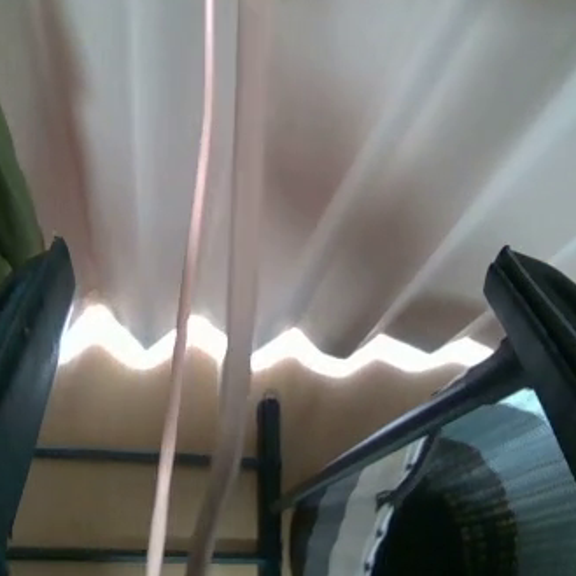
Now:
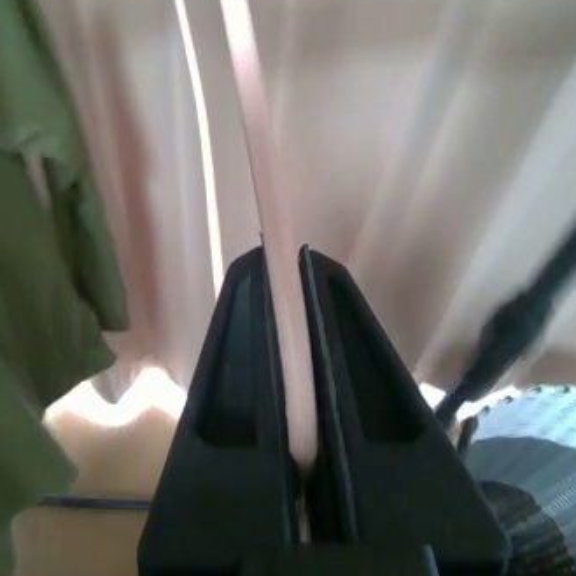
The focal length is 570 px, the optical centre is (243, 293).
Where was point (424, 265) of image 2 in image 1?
[402, 219]
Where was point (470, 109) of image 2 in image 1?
[488, 54]
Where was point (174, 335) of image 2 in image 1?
[119, 273]
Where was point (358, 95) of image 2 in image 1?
[361, 26]
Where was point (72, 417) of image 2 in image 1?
hidden
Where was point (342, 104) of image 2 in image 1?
[341, 35]
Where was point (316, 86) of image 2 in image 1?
[312, 11]
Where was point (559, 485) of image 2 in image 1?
[508, 444]
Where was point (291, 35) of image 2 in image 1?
out of view
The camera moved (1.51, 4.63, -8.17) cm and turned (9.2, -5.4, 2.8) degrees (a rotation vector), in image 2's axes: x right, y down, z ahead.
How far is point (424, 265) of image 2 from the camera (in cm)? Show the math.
Match in image 1: (402, 219)
Lens distortion: small
Corrected for the turn = (402, 219) rotated by (-9.2, 5.4, -2.8) degrees = (458, 301)
Shift in y = 301 - 265 = 36 px
Pixels from centre = 301 - 293 = 8 px
Depth = (focal length * move down - pixels from centre * move ahead) / shift = (570 * 4.63 - 8 * (-8.17)) / 36 = (2639.1 - (-65.36)) / 36 = 2704.46 / 36 = 75.1 cm
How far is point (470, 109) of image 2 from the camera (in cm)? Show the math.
Match in image 1: (488, 54)
Lens distortion: small
Corrected for the turn = (488, 54) rotated by (-9.2, 5.4, -2.8) degrees = (529, 135)
Shift in x = 529 - 470 = 59 px
Pixels from centre = 529 - 243 = 286 px
Depth = (focal length * move right - pixels from centre * move ahead) / shift = (570 * 1.51 - 286 * (-8.17)) / 59 = (860.7 - (-2336.62)) / 59 = 3197.32 / 59 = 54.2 cm
